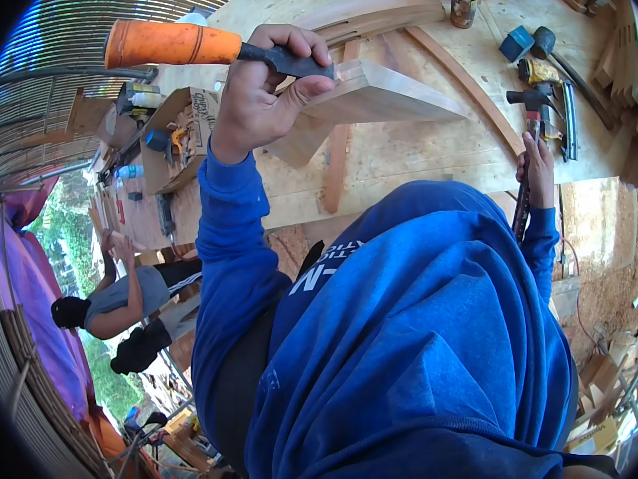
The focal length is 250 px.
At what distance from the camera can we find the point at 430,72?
1.433 ft

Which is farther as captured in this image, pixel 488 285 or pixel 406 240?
pixel 406 240

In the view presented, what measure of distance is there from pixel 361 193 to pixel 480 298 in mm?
473

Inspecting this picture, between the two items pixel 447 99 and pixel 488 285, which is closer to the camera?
pixel 488 285

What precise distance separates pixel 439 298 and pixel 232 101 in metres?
0.220

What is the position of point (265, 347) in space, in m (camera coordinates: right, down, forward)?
(-0.049, 0.098, 0.203)

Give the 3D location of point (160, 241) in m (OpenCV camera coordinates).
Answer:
(-0.797, 0.020, 1.047)

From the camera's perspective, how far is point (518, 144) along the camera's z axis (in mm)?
373

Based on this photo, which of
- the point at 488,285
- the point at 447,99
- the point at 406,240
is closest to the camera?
the point at 488,285

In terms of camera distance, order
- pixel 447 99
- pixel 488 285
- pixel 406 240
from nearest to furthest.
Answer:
1. pixel 488 285
2. pixel 406 240
3. pixel 447 99

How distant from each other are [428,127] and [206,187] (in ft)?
1.597

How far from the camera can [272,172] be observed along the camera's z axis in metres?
0.694

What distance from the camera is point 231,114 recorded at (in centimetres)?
17.1

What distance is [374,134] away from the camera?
1.796 feet

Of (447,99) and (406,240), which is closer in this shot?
(406,240)

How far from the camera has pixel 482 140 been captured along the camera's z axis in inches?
17.03

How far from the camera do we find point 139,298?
3.377 ft

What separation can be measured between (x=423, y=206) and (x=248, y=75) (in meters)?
0.250

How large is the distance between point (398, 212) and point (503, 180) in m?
0.363

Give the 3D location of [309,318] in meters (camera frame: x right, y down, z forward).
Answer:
(-0.009, 0.065, 0.194)

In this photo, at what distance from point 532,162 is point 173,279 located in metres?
1.594

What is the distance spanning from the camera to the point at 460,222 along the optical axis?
24.9 centimetres

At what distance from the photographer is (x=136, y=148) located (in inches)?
43.58
